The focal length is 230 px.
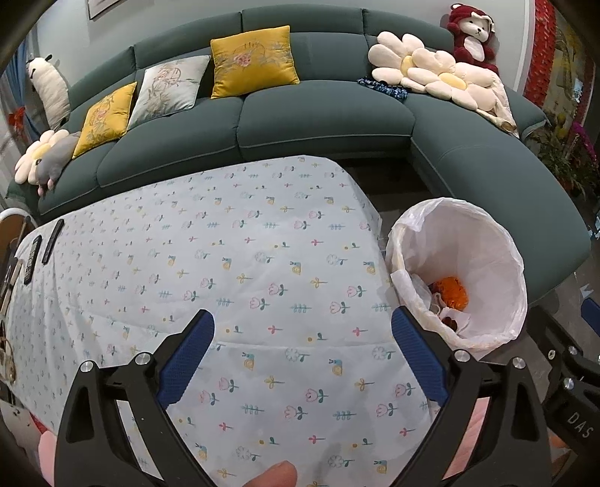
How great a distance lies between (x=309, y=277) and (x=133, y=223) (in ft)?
1.22

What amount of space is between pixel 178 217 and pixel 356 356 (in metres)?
0.37

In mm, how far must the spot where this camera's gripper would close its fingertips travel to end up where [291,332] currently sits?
142

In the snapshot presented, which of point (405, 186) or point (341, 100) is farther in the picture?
point (405, 186)

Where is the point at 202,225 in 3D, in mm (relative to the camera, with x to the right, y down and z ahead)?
(-165, -30, 363)

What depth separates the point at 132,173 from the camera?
0.74 m

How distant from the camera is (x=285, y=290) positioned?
11.33 inches

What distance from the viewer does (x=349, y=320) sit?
25.9 cm

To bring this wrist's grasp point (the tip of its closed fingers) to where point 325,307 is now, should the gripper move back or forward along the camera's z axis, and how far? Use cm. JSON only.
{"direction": "forward", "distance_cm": 14.1}

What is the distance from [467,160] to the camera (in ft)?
1.80

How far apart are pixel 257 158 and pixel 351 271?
2.215 feet

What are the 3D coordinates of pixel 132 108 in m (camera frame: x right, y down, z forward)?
(-0.976, -0.782, 0.895)

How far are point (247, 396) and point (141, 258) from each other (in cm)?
28.3

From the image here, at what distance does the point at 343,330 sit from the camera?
0.827 ft

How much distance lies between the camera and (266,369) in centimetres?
22.8

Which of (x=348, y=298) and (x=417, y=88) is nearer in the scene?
(x=348, y=298)

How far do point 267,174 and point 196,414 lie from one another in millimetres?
415

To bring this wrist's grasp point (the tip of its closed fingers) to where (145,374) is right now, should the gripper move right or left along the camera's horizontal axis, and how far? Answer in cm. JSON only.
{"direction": "left", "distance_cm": 5.5}

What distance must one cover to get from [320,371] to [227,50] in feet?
4.35

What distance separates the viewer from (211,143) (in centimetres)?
74.9

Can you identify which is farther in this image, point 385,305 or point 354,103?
point 354,103

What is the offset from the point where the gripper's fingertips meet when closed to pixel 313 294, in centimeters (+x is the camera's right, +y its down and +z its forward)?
(1.6, 2.9, 15.2)

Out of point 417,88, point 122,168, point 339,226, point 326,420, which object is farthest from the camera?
point 417,88

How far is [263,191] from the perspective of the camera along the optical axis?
0.40 meters

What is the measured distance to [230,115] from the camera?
785 millimetres

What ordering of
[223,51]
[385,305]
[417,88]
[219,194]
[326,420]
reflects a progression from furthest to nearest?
1. [417,88]
2. [223,51]
3. [219,194]
4. [385,305]
5. [326,420]

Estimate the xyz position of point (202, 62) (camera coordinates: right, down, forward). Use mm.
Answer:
(-519, -955, 854)
